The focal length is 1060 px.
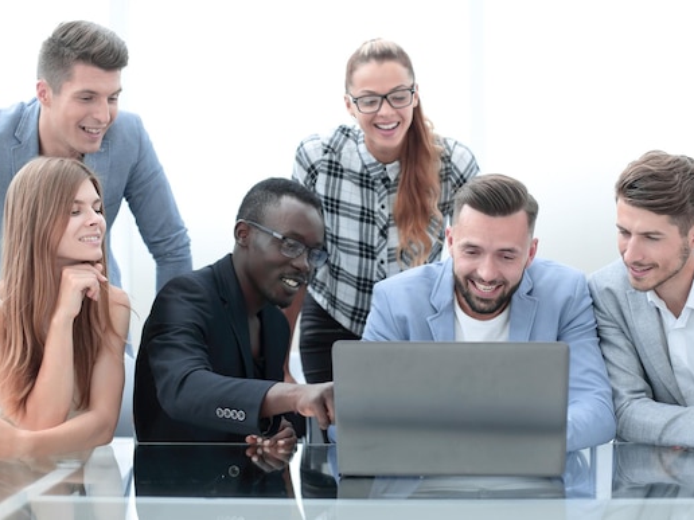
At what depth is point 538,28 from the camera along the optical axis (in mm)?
4580

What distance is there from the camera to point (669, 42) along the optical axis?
14.8 ft

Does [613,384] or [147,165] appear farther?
[147,165]

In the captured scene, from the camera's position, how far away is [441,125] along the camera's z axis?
4.70 metres

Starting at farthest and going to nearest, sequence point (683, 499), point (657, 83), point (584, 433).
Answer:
point (657, 83) → point (584, 433) → point (683, 499)

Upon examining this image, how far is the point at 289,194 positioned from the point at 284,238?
0.44 ft

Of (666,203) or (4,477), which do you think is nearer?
(4,477)

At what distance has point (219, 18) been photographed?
4.72 m

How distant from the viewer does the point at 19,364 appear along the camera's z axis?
2.45 m

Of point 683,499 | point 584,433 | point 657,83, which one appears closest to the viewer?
point 683,499

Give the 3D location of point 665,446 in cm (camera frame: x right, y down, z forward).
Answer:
(68, 40, 226)

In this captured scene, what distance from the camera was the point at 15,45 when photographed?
4.77 m

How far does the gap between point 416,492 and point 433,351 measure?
240 millimetres

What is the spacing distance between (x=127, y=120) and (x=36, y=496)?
1518 millimetres

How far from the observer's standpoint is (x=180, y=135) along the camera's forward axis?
477 centimetres

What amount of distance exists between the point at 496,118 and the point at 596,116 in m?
0.43

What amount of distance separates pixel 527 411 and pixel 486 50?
310 cm

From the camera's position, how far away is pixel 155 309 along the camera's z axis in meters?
2.59

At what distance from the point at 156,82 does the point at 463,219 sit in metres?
2.56

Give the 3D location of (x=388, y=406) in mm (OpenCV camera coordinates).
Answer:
(71, 254, 1829)

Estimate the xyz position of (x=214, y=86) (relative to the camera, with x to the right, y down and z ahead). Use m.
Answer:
(-0.59, -0.78, 4.74)

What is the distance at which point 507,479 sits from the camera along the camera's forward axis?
1812 millimetres

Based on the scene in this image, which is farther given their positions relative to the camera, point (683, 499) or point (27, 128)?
point (27, 128)
